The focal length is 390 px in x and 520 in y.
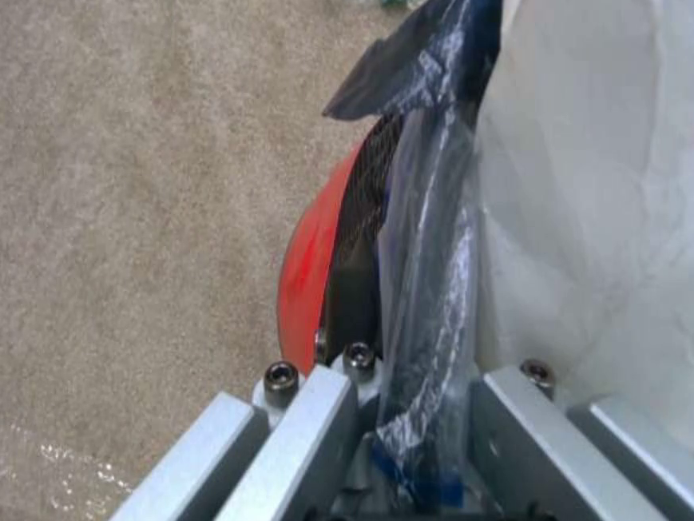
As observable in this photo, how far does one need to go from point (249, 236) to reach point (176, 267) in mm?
79

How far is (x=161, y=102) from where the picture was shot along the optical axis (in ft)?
1.453

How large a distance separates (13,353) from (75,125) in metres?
0.182

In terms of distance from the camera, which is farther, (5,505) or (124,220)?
(124,220)

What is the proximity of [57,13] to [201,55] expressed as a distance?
159mm

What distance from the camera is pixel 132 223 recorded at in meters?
0.396

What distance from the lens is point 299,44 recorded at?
52.8 cm

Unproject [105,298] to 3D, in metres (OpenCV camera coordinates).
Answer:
(-0.231, 0.027, 0.370)

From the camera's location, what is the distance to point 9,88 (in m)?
0.397

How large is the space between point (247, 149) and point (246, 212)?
63 millimetres

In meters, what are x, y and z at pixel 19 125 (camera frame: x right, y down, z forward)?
(-0.334, -0.103, 0.390)

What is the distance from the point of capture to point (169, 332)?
37.9 centimetres

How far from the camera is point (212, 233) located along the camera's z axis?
0.419 meters

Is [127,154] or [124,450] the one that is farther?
[127,154]

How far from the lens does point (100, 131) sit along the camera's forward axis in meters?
0.412

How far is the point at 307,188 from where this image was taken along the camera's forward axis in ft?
1.538

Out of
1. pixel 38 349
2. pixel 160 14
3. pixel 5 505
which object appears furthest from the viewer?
pixel 160 14

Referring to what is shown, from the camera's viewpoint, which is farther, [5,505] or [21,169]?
[21,169]

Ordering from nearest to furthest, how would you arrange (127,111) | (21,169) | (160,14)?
(21,169)
(127,111)
(160,14)

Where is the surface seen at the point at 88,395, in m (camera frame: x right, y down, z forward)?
(-0.231, 0.091, 0.344)

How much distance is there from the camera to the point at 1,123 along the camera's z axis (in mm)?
385

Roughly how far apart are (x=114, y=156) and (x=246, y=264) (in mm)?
164

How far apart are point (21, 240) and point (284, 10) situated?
375 millimetres
